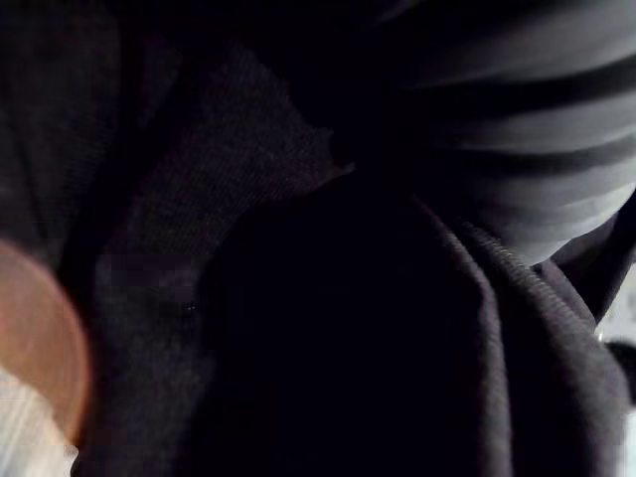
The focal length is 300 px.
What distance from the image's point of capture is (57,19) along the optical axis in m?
0.08

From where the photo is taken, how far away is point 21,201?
0.08m

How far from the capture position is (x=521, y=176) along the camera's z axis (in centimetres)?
5.8

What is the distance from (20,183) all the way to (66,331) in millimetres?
46

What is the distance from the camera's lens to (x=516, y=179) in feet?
0.19

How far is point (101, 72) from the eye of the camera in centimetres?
8.4

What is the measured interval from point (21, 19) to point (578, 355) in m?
0.15

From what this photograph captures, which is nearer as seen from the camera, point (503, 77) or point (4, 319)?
point (503, 77)

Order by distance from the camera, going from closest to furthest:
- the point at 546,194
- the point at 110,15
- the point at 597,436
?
the point at 597,436, the point at 546,194, the point at 110,15

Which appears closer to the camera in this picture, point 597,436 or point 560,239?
point 597,436

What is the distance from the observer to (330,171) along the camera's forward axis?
7.8 centimetres

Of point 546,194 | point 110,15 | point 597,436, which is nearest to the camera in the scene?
point 597,436

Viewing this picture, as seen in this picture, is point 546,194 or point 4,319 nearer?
point 546,194

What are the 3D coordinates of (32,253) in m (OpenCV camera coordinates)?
(-0.087, 0.002, 0.089)

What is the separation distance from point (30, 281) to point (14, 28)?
71mm

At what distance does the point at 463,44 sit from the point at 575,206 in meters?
0.04

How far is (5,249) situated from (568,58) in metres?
0.14

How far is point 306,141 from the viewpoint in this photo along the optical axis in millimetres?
75

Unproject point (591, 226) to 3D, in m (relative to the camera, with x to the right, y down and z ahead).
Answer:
(0.061, -0.005, 0.068)

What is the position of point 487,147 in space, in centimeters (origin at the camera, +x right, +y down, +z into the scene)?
(3.0, -1.9, 5.6)

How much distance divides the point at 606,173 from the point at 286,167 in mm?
66

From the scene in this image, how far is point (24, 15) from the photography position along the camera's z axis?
7.7cm

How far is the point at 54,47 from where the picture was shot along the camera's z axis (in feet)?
0.28
